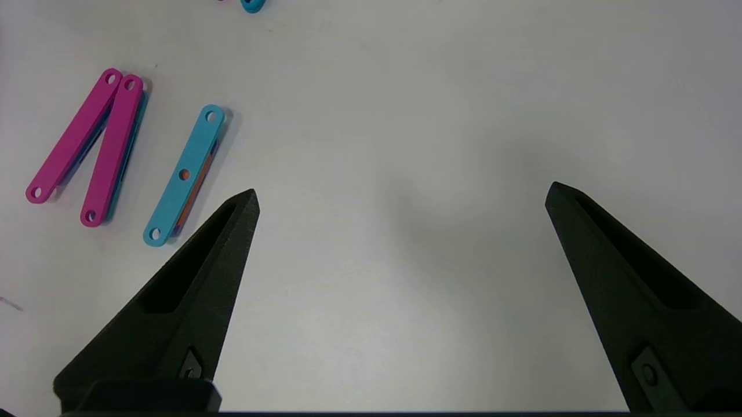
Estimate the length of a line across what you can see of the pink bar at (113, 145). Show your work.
Real span: about 12.8 cm
Endpoints: (90, 226), (135, 75)
Apparent span = sqrt((135 - 90)^2 + (226 - 75)^2) = 158 px
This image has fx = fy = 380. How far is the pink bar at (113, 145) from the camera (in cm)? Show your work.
Distance = focal length * real span / apparent span = 380 * 12.8 / 158 = 30.8 cm
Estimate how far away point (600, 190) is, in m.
0.26
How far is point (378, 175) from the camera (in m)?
0.28
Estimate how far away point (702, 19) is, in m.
0.27
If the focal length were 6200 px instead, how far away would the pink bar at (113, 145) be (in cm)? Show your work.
Distance = focal length * real span / apparent span = 6200 * 12.8 / 158 = 502.3 cm
